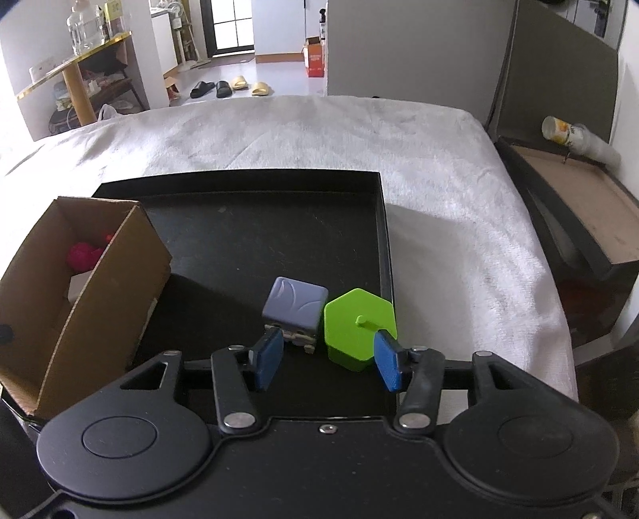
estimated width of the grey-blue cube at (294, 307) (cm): 5
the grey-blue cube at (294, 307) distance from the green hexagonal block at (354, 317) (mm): 48
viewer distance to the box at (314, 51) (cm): 182
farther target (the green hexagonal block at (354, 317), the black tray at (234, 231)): black tray
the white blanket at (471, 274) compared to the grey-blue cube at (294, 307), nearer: grey-blue cube
